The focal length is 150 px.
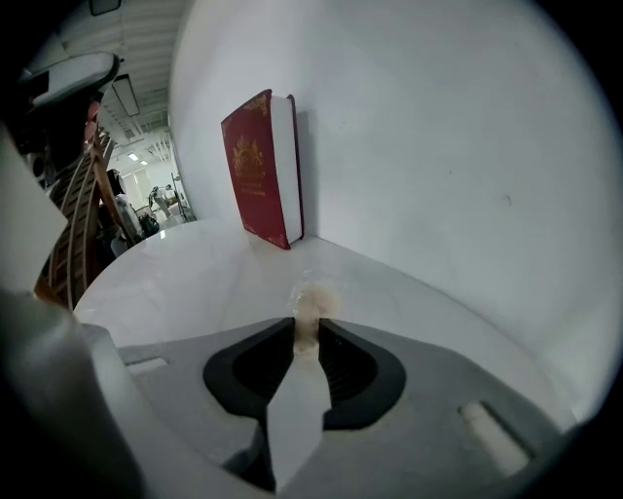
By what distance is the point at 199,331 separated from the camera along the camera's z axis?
132 mm

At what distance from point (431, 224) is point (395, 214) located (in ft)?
0.13

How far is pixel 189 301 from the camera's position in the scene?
16.5 cm

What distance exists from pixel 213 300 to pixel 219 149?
48.6cm

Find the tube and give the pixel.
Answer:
(314,298)

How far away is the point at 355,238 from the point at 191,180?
160.6 cm

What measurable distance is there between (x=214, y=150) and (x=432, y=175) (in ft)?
2.07

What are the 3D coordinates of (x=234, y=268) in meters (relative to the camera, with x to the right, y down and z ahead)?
(-0.117, 0.035, 0.215)

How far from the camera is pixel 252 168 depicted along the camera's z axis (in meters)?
0.20

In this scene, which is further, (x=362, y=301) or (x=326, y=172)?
(x=326, y=172)

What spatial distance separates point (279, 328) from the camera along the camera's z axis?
8.7 centimetres

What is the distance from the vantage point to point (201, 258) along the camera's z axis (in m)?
0.24

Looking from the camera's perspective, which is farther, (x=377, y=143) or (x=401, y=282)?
(x=401, y=282)

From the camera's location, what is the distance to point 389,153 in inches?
4.80

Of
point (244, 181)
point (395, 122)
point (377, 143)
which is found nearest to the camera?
point (395, 122)

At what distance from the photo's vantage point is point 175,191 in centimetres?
251.5

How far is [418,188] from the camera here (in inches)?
4.69

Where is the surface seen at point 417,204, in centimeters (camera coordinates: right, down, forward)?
(11.0, -4.3, 12.6)
